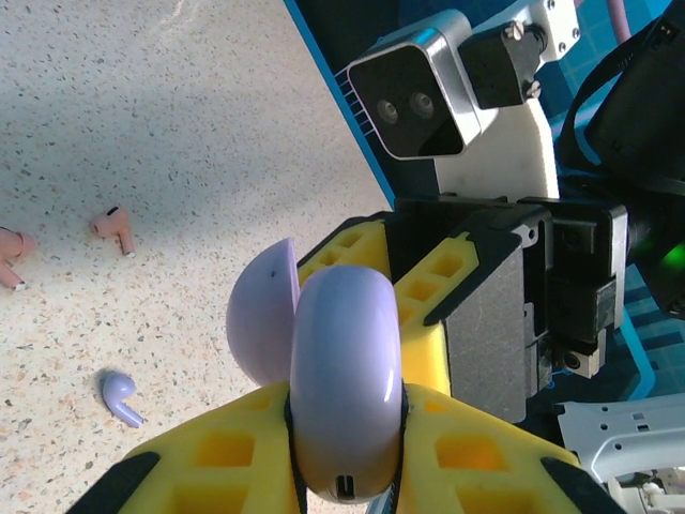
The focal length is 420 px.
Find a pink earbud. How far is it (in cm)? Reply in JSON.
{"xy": [110, 224], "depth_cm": 25.2}
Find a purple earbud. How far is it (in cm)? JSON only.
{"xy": [120, 386], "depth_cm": 22.1}
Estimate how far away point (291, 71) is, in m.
0.560
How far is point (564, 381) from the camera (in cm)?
71.8
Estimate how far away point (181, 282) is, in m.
0.291
